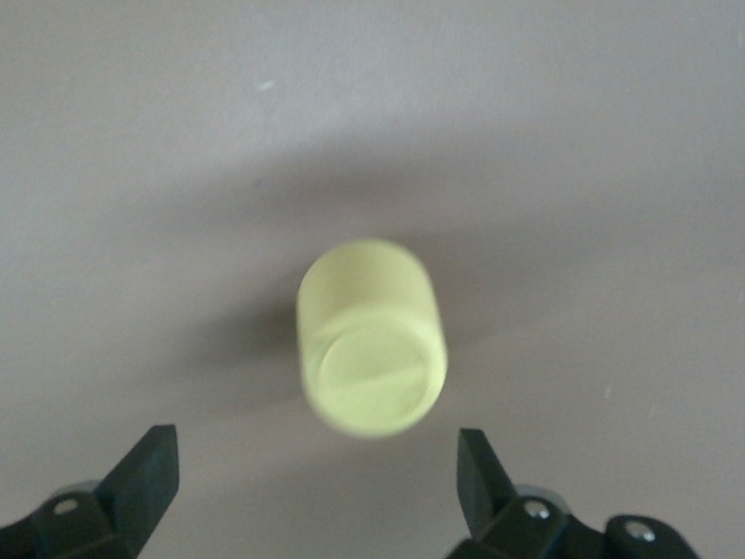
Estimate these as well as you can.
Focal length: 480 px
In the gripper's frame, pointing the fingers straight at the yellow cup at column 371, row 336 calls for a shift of 2 centimetres to the right and 3 centimetres up.
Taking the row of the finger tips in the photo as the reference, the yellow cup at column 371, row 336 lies above it.
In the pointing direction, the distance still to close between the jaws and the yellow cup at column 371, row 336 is 2 centimetres.
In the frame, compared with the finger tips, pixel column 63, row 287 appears higher.
